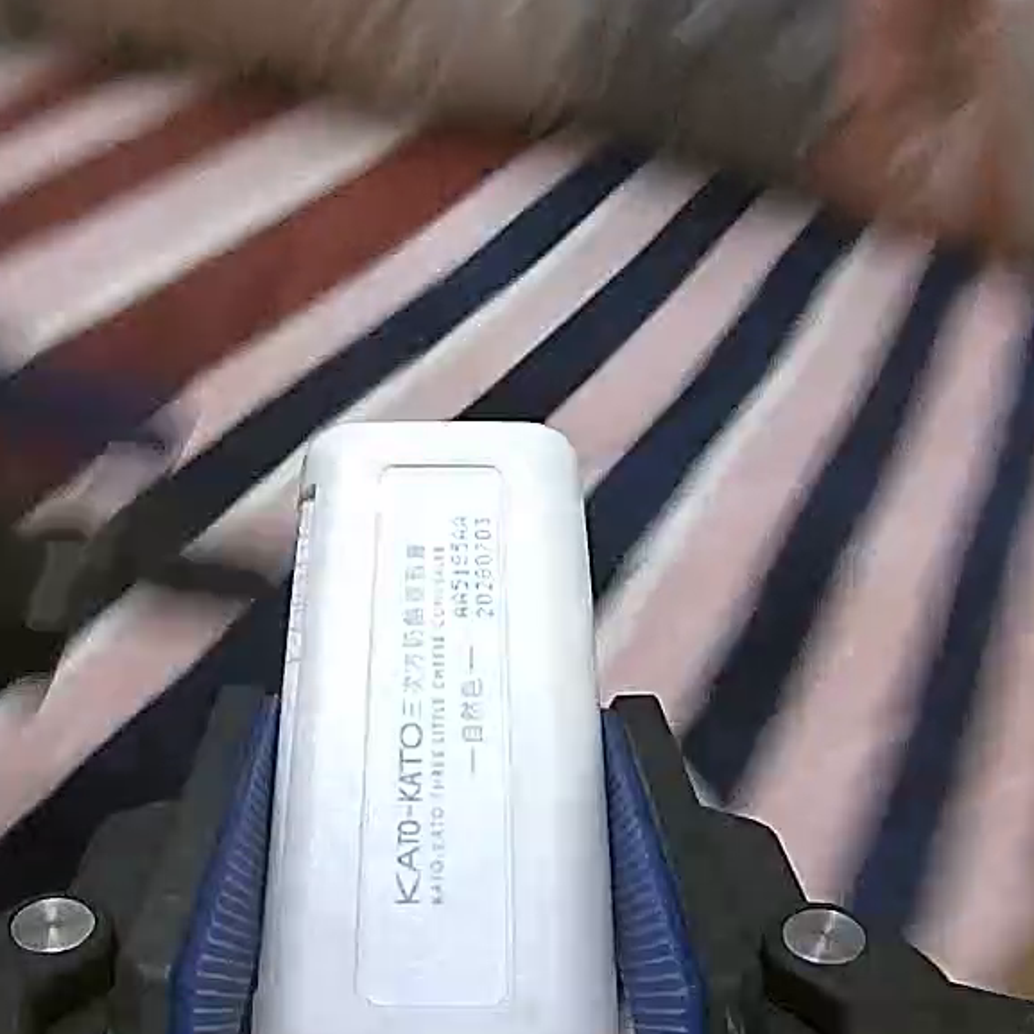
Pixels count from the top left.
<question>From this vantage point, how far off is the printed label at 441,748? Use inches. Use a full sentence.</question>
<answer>The camera is separated from the printed label at 441,748 by 4.3 in.</answer>
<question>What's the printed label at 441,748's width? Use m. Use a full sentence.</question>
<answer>A gripper closing on the printed label at 441,748 needs an opening of about 0.014 m.</answer>
